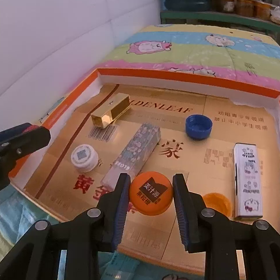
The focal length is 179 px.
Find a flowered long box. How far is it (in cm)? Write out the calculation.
Location: (133, 152)
Opposite edges: (122, 150), (143, 166)
Size in pixels = sqrt((143 - 122)^2 + (166 - 150)^2) = 26 px
Real size: about 2.5 cm
Depth = focal length * real size / size in pixels = 179 * 2.5 / 26 = 17.2 cm
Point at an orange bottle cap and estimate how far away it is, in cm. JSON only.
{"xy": [151, 193], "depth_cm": 11.3}
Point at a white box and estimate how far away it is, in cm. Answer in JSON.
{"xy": [248, 180], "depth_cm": 14.3}
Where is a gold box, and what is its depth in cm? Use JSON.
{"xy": [110, 111], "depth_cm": 21.2}
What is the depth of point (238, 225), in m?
0.071
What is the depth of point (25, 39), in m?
0.209
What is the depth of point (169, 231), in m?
0.134
